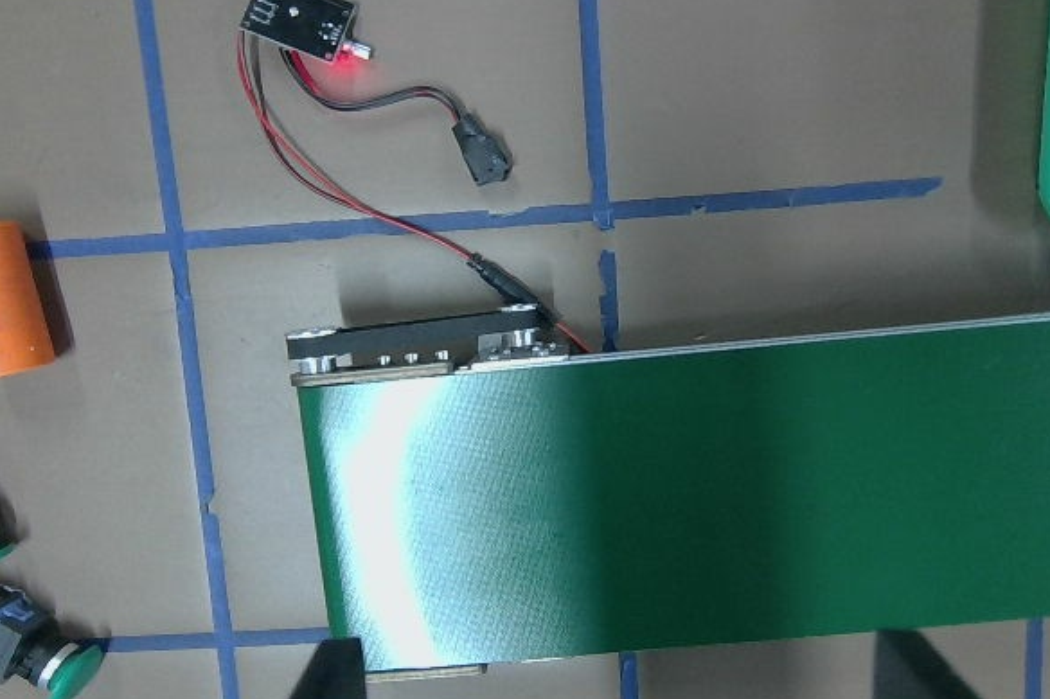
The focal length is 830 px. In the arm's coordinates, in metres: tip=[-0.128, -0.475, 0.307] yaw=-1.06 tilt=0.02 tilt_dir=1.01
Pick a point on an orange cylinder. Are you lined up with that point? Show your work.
Orange cylinder: pixel (9, 340)
Going straight down, the gripper lands at: (581, 422)
Offset right in the image ≈ -0.301 m
Offset up in the image ≈ 0.044 m
Image right, in the arm's axes = (cos(yaw), sin(yaw)) = (cos(-1.06), sin(-1.06)) = (0.489, -0.872)
Image up, in the arm's axes = (-sin(yaw), cos(yaw)) = (0.872, 0.489)
Move = offset right · image right + offset up · image up = -0.301 · (0.489, -0.872) + 0.044 · (0.872, 0.489) = (-0.109, 0.284) m
Goal = tip + move = (-0.128, -0.475) + (-0.109, 0.284) = (-0.237, -0.191) m
Length of the move = √((-0.109)² + 0.284²) = 0.304 m
Lined up (within 0.02 m)? 0.304 ≥ 0.02, so no
